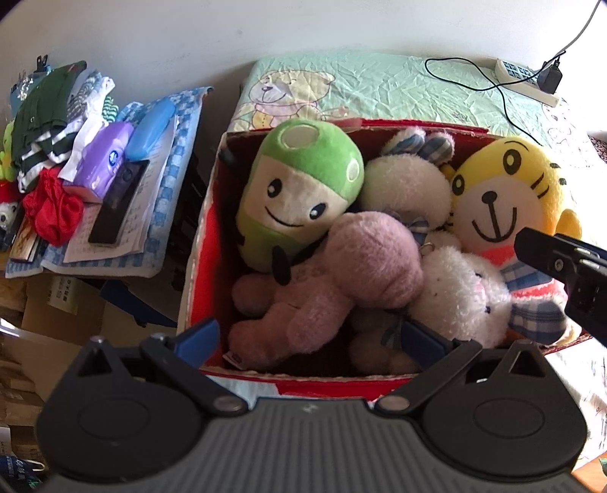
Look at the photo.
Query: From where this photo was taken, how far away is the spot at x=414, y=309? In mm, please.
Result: Around 151 mm.
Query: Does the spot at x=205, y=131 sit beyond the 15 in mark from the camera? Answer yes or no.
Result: yes
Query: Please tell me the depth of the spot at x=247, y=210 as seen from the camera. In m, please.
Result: 0.193 m.
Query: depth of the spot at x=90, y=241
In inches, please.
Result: That's 13.4 in.
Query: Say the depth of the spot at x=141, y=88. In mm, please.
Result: I'd estimate 533 mm.
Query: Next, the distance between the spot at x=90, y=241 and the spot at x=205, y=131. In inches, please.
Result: It comes to 19.0 in.
